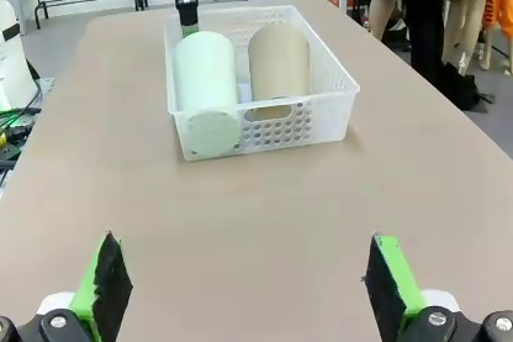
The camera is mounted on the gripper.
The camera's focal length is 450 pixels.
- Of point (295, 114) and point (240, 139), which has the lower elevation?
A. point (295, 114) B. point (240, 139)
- B
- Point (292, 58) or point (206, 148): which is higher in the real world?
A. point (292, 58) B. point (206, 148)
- A
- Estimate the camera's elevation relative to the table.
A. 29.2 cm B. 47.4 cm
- A
